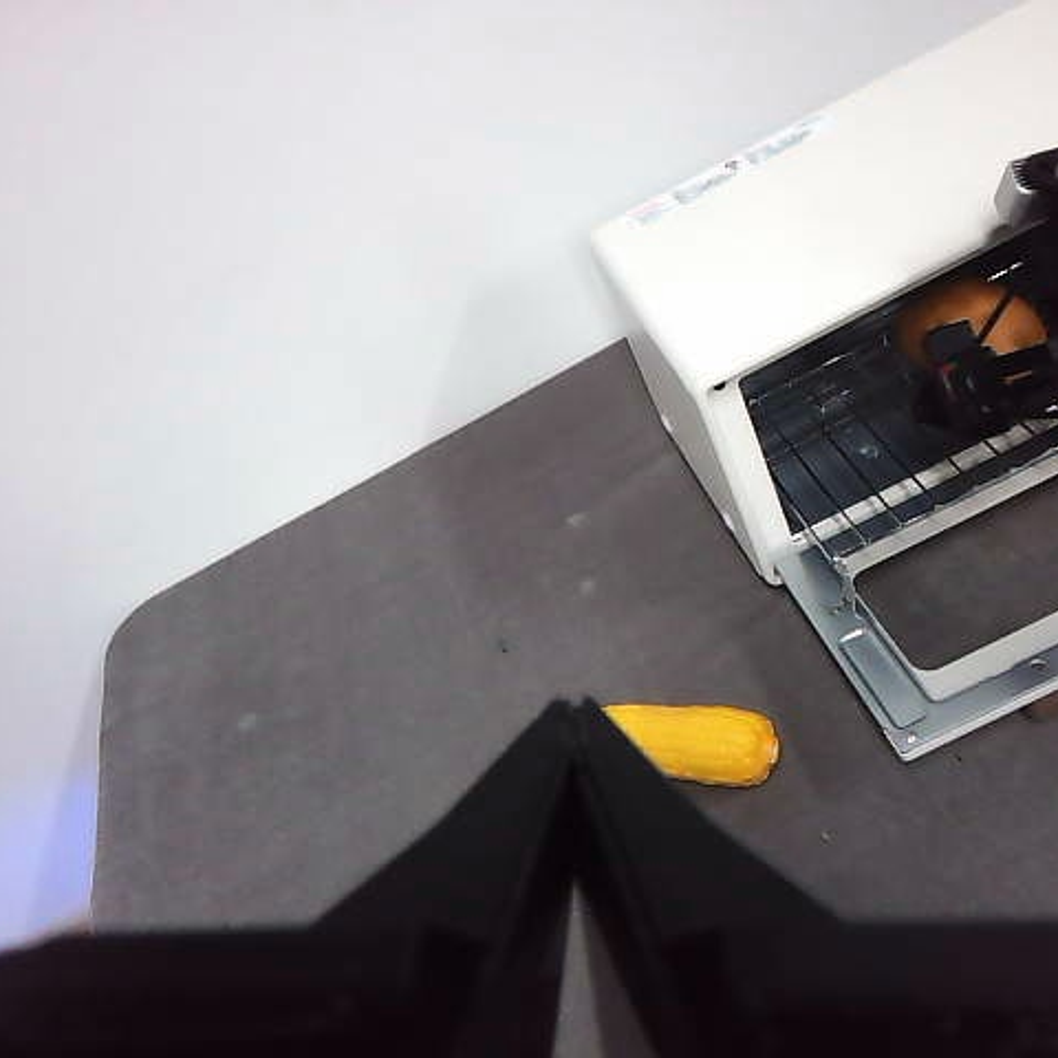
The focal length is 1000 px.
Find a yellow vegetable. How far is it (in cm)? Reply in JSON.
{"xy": [704, 743], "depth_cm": 57.4}
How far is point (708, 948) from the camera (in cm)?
5.9
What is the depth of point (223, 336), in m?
0.815
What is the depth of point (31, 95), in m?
0.671
